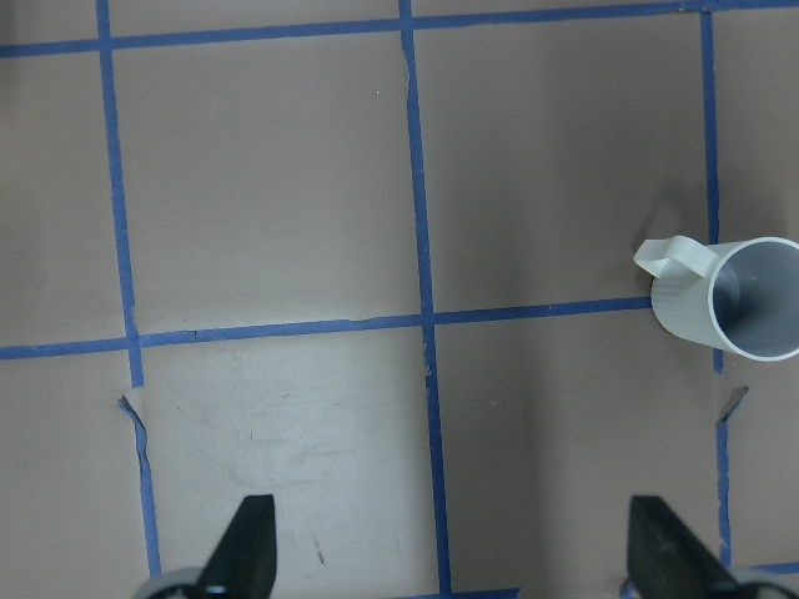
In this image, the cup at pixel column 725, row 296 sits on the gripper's right.
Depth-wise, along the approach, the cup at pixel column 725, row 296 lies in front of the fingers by 32.3 cm.
